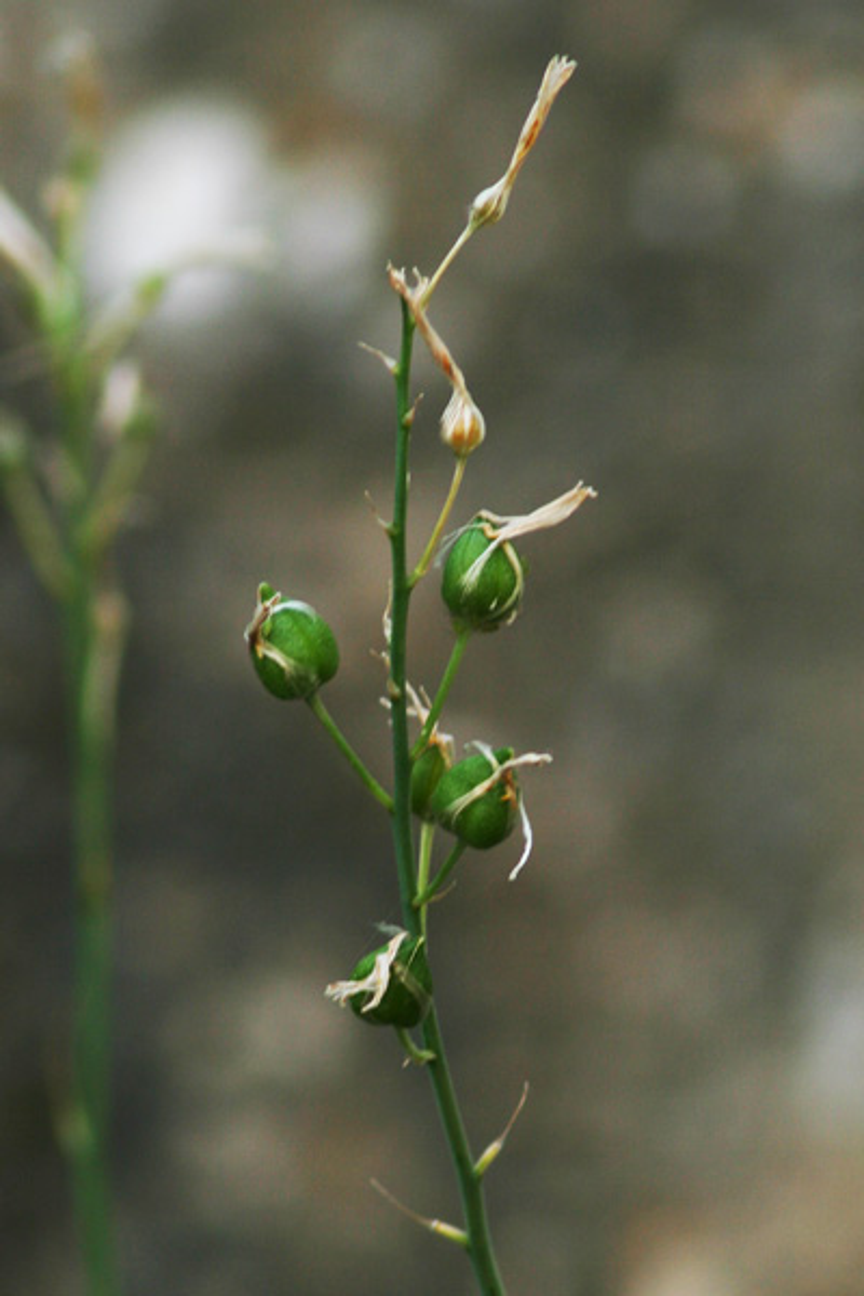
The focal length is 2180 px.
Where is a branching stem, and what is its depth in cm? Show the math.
Pixel: (351, 752)
Edge pixels: (312, 696), (392, 811)
Size in the image = √((392 − 312)² + (811 − 696)²) = 140 px
Actual size ≈ 1.1 cm
Distance = focal length × actual size / size in the image = 2180 × 1.1 / 140 = 17.1 cm
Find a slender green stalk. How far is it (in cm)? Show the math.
Pixel: (400, 633)
Edge pixels: (405, 305), (409, 932)
Size in the image = √((409 − 405)² + (932 − 305)²) = 627 px
Actual size ≈ 4.8 cm
Distance = focal length × actual size / size in the image = 2180 × 4.8 / 627 = 16.7 cm
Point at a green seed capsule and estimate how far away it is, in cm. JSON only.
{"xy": [290, 646], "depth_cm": 17.3}
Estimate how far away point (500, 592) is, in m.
0.171
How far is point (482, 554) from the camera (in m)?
0.171
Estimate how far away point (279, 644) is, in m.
0.173
